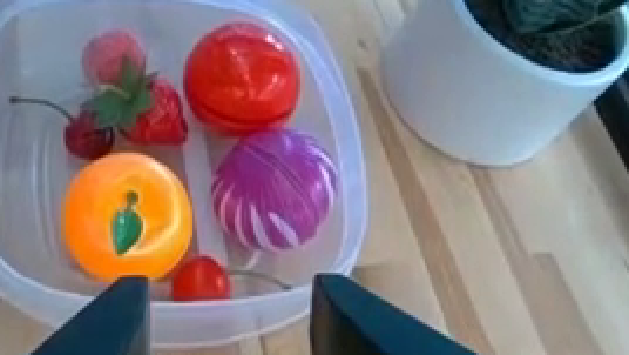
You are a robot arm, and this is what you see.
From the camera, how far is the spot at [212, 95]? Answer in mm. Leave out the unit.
337
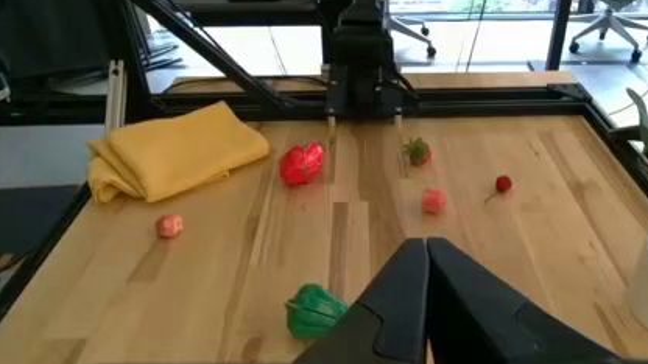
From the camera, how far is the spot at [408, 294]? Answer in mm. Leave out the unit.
77
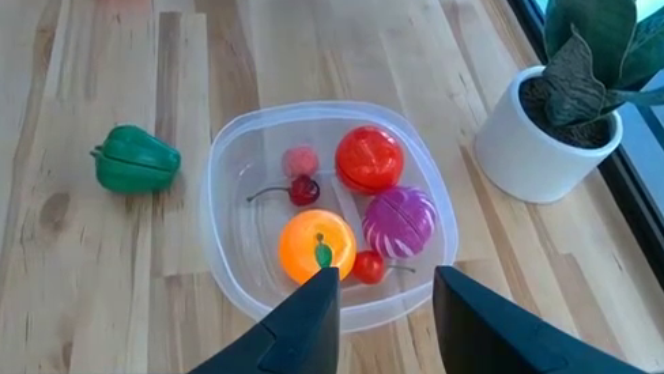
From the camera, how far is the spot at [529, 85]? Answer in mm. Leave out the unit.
376
